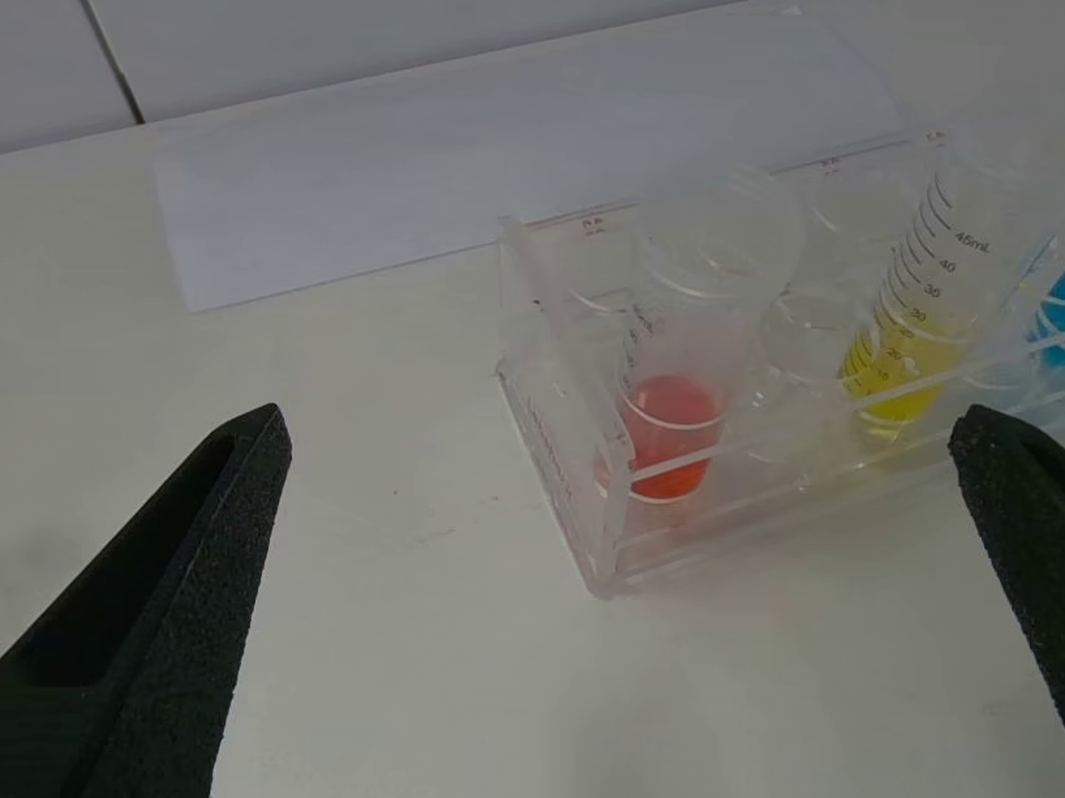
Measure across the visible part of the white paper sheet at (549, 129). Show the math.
True span ≈ 30.6 cm
Edge pixels: (165, 222), (857, 56)
Span in pixels = √((857 - 165)² + (222 - 56)²) = 712 px
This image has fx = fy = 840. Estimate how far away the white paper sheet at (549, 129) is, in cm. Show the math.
Depth = focal length · true span / span in pixels = 840 · 30.6 / 712 = 36.1 cm
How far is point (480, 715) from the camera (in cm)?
23.0
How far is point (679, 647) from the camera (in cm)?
24.1
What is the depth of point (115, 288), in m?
0.303
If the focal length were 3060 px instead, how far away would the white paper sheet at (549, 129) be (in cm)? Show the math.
Depth = focal length · true span / span in pixels = 3060 · 30.6 / 712 = 131.5 cm
